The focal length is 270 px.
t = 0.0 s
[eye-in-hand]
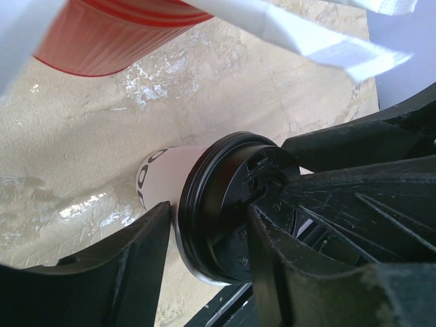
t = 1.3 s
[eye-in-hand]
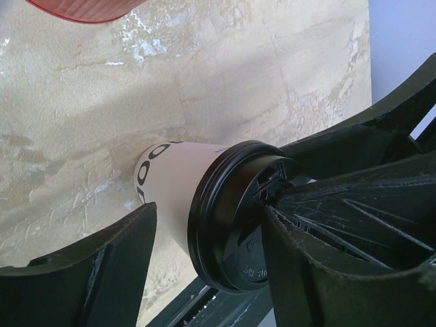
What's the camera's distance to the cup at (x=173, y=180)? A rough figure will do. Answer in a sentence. The estimated depth of the cup at (x=173, y=180) from the camera is 165 mm.
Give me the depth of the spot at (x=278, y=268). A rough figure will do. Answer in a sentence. The spot at (x=278, y=268) lies at roughly 103 mm from the camera.
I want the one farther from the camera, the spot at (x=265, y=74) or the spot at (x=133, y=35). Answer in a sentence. Of the two, the spot at (x=265, y=74) and the spot at (x=133, y=35), the farther is the spot at (x=265, y=74).
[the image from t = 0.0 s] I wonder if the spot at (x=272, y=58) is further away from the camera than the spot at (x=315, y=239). No.
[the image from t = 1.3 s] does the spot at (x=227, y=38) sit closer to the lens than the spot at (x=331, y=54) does Yes.
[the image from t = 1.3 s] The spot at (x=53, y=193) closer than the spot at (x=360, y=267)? No.
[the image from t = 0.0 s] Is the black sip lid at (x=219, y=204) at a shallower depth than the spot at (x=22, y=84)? Yes.
